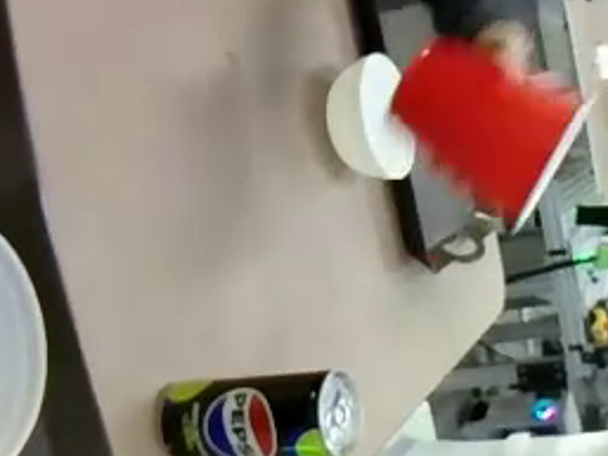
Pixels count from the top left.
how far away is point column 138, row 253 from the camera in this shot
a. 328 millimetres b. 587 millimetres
b.
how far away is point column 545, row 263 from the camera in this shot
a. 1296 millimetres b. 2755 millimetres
b.
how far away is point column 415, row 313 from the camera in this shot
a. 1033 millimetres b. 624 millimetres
a.
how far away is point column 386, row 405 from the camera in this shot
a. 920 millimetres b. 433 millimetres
a.
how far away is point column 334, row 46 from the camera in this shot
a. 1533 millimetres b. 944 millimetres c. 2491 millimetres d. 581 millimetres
b.
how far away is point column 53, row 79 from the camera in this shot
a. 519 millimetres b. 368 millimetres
a.
